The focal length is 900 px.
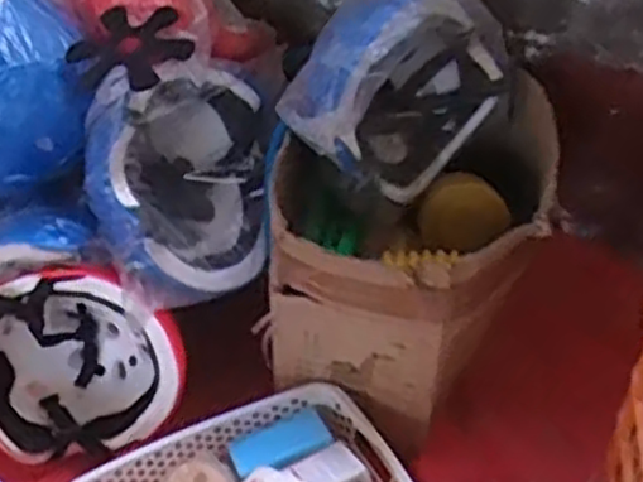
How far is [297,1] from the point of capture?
1120 mm

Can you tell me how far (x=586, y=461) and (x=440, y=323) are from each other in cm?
36.4

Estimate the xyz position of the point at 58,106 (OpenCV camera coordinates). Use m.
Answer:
(-0.258, -0.132, 0.887)

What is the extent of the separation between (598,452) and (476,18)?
1.766 ft

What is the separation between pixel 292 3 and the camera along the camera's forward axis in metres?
1.12

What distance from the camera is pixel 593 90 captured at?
1.08m

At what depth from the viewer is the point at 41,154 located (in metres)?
0.91

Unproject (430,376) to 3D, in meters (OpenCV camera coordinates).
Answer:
(0.108, 0.135, 0.891)

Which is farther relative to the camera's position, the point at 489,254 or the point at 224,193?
the point at 224,193

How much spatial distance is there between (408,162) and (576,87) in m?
0.22

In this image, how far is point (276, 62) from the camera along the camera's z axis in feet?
3.41

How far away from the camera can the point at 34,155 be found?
90.5 cm

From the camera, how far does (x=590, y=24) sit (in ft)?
3.35

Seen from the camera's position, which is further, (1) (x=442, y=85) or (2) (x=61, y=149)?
(1) (x=442, y=85)

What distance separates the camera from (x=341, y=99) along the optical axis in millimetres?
830

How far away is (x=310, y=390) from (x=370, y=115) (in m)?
0.33

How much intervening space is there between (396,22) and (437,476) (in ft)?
1.51

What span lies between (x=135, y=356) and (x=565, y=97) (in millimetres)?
594

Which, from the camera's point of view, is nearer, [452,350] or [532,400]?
[452,350]

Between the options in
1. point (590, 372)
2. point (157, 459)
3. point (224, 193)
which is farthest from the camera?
point (590, 372)

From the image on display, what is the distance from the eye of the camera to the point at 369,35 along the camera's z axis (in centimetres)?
83.8

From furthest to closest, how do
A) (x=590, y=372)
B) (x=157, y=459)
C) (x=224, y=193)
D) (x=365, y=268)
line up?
(x=590, y=372)
(x=224, y=193)
(x=157, y=459)
(x=365, y=268)

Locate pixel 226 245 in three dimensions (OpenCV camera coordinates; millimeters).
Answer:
(-101, 5, 960)
